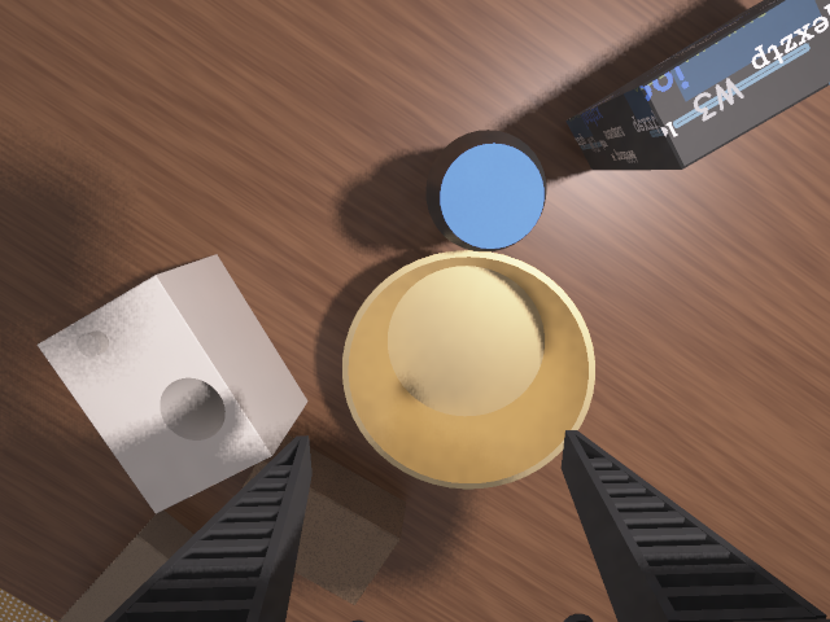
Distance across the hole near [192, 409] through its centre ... 30 millimeters
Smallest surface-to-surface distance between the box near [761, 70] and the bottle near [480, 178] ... 30 millimeters
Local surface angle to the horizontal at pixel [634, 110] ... 90°
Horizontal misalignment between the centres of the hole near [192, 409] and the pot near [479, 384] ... 124 millimeters
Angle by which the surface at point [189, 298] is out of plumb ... 0°
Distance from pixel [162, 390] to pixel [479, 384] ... 156 millimeters
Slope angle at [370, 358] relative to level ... 76°
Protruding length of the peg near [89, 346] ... 6 millimeters
